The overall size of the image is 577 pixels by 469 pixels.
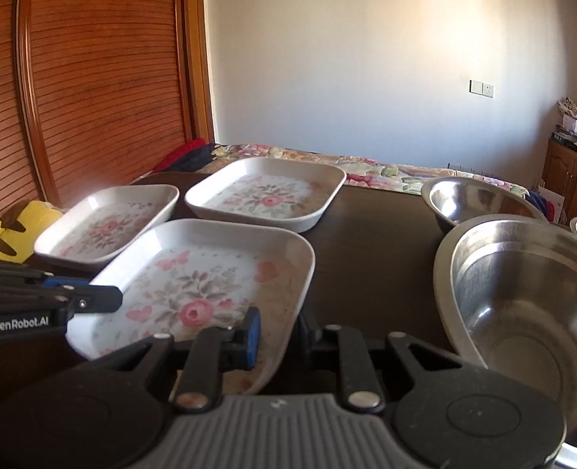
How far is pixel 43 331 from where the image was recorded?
9.8cm

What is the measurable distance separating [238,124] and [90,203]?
201.9 centimetres

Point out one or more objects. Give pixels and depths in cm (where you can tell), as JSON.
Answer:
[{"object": "wooden slatted headboard", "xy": [100, 85], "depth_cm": 69.8}, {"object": "yellow plush toy", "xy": [21, 227]}]

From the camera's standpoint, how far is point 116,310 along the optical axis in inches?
6.79

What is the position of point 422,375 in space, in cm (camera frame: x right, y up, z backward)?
(3.5, -3.5, -6.3)

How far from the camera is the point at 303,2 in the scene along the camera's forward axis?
1.52m

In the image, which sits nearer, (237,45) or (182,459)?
(182,459)

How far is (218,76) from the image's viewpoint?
199.3 cm

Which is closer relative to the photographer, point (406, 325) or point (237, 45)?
point (406, 325)

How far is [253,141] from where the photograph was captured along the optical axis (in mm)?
2188

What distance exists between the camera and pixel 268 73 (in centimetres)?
187.5

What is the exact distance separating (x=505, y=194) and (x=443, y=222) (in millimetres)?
107

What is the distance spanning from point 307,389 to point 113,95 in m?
1.01

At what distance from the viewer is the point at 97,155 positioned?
30.14 inches

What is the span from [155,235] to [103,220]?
12.2 cm

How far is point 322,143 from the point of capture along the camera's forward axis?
2019 mm

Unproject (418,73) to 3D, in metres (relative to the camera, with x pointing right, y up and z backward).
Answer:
(0.831, 1.035, -1.541)

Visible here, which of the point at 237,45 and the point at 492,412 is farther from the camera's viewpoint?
the point at 237,45
